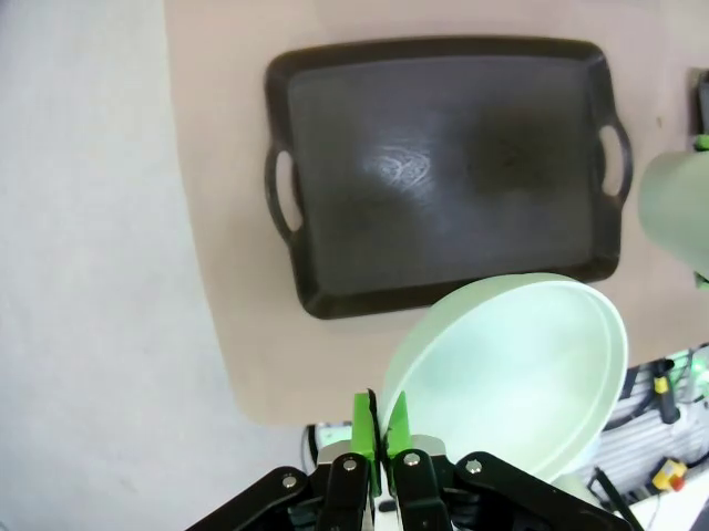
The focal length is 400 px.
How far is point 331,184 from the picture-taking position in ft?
1.405

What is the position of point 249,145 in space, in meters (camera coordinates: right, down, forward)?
(-0.105, -0.138, 0.407)

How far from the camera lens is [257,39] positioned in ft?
1.220

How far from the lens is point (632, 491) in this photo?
82.3cm

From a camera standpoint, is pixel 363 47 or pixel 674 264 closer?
pixel 363 47

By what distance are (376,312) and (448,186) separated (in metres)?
0.169

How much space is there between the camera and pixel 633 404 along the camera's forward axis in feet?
2.421

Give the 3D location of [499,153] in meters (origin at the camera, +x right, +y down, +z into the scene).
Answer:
(0.179, -0.143, 0.440)

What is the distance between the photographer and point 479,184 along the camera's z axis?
448mm

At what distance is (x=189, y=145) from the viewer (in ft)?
1.304

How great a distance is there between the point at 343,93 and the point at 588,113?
1.067 ft

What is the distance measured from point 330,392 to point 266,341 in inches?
4.38

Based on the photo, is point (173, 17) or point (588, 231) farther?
point (588, 231)

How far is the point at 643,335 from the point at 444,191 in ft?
1.546

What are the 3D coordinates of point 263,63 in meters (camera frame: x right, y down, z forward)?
(-0.090, -0.223, 0.380)

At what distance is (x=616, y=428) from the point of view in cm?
75.4

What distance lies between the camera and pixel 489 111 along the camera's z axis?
423 mm

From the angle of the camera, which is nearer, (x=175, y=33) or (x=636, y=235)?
(x=175, y=33)

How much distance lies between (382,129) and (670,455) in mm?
1189

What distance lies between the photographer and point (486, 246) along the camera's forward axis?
472mm

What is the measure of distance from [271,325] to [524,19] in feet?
1.618
